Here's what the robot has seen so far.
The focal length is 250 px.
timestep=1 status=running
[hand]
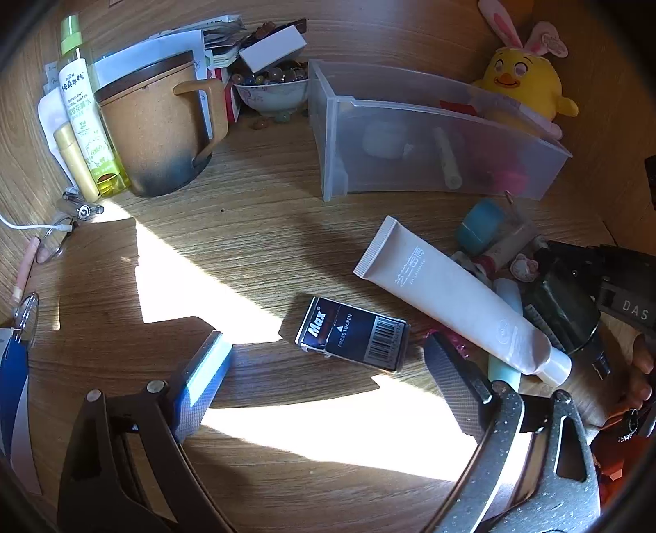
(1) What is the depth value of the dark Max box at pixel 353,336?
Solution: approximately 115 millimetres
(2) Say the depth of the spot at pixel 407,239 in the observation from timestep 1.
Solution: approximately 118 millimetres
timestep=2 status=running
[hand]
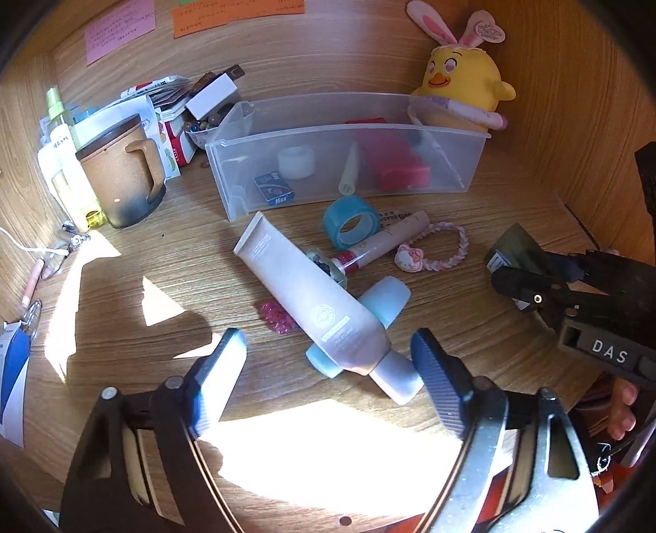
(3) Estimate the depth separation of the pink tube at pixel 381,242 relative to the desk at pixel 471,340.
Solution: approximately 35 millimetres
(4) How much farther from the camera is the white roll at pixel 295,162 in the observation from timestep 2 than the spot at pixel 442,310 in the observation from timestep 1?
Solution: 83 millimetres
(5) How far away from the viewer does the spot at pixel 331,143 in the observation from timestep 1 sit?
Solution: approximately 141 millimetres
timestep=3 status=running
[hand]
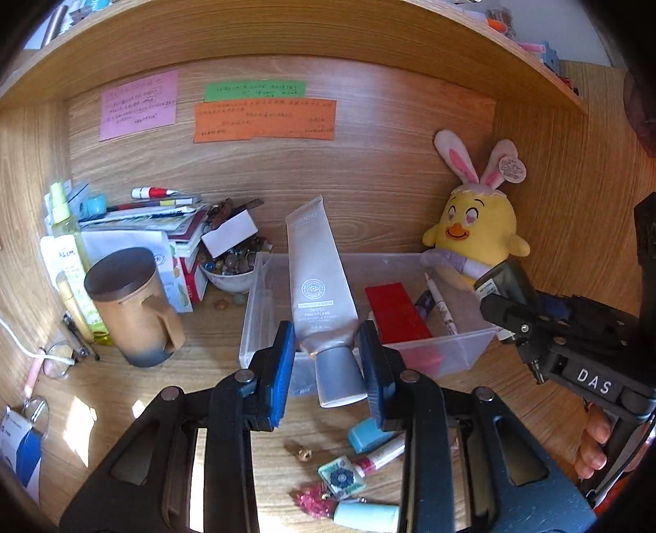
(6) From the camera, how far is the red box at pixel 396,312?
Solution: approximately 293 millimetres
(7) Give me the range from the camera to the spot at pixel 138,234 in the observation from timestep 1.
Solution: approximately 159 millimetres
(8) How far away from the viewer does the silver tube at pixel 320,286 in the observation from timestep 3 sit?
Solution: approximately 139 millimetres
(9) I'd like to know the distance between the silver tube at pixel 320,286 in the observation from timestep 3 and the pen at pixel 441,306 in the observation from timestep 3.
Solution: approximately 235 millimetres
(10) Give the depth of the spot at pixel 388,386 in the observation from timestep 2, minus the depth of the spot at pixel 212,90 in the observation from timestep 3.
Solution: -155 millimetres
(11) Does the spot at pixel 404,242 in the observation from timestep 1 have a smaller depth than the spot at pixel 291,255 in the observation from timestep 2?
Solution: yes
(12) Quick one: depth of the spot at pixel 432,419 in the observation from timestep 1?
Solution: approximately 98 millimetres
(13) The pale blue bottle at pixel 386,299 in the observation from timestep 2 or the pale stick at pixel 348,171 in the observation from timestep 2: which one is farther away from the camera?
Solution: the pale stick
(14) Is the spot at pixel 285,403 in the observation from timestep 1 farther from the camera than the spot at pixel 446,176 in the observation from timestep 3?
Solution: no
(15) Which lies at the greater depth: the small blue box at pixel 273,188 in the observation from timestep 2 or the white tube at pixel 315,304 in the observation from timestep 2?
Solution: the small blue box
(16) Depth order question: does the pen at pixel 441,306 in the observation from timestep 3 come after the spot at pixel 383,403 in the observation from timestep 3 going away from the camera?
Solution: yes
